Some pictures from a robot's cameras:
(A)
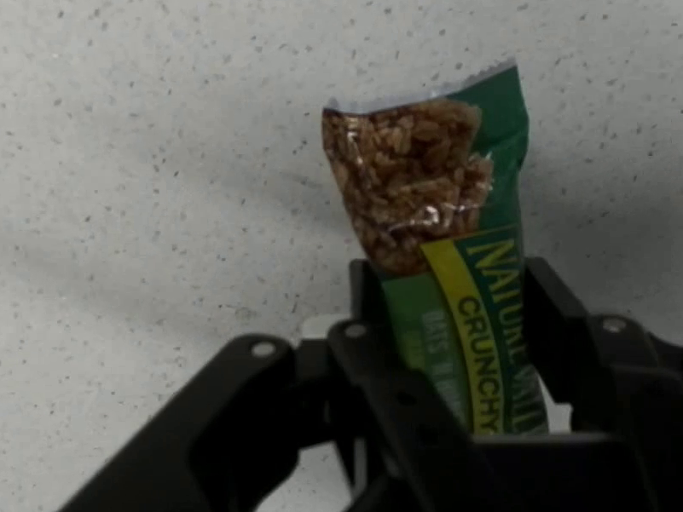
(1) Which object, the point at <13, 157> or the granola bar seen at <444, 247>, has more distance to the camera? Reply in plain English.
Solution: The point at <13, 157> is more distant.
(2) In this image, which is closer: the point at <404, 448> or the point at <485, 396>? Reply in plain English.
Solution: The point at <404, 448> is closer.
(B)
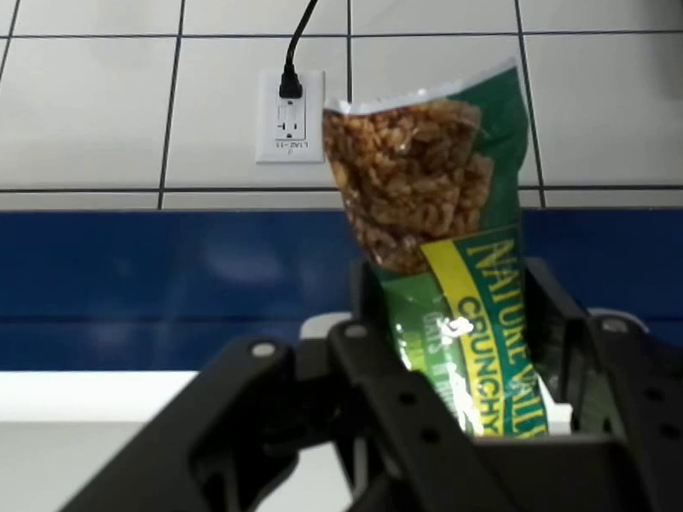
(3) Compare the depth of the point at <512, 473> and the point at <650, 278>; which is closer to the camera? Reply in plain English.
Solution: The point at <512, 473> is closer.
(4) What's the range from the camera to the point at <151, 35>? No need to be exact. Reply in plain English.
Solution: The point at <151, 35> sits about 731 millimetres away.
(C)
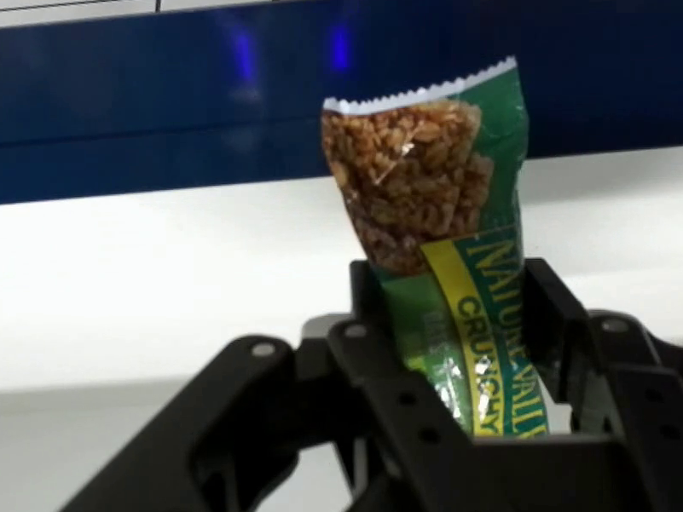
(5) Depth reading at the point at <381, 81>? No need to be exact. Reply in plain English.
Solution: I'd estimate 197 millimetres.
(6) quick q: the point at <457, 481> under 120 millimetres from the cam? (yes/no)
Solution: Yes
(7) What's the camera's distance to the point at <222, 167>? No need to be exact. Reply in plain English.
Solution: 189 millimetres or so.
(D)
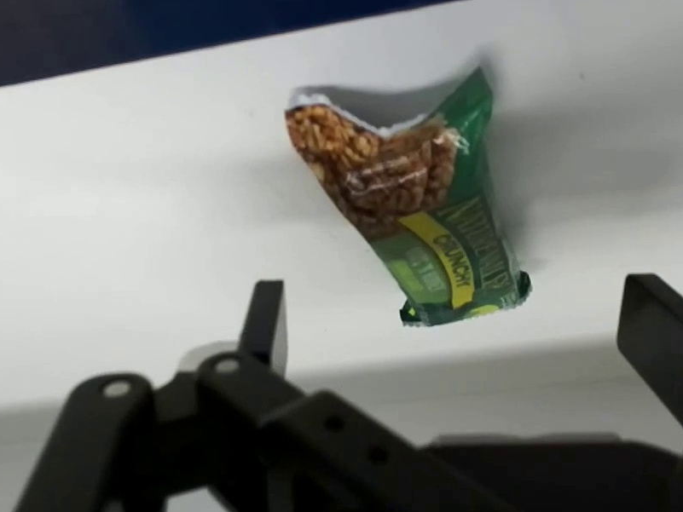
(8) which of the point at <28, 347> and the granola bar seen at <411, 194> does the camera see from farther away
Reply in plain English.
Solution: The point at <28, 347>, by depth.
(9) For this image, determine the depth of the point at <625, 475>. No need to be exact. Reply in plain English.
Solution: It's 89 millimetres away.
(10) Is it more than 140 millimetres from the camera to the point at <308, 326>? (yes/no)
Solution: Yes
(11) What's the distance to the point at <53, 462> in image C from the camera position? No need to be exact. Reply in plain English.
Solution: Looks like 436 millimetres.
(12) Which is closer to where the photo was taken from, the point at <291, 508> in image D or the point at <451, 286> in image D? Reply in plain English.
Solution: Looks like the point at <291, 508> in image D.
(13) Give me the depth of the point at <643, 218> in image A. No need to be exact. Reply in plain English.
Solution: I'd say 267 millimetres.
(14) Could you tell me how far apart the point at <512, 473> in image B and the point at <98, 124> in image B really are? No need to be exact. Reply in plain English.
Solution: 694 millimetres
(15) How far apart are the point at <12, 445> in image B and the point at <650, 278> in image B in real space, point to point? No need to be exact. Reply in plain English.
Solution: That's roughly 498 millimetres.
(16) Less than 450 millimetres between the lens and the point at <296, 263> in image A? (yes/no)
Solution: Yes
